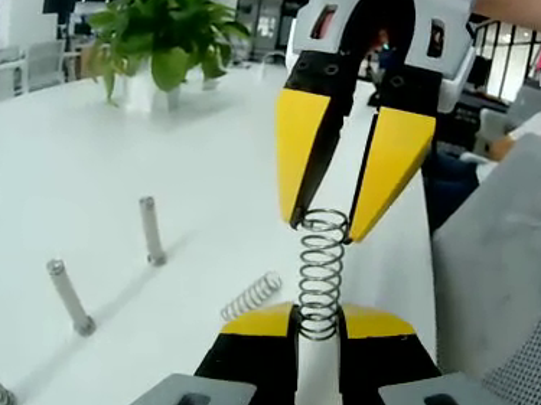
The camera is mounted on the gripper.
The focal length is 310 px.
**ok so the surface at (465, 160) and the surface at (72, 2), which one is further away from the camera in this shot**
the surface at (72, 2)

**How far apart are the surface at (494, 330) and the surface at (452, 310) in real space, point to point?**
about 1.8 inches

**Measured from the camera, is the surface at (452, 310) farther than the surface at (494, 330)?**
yep

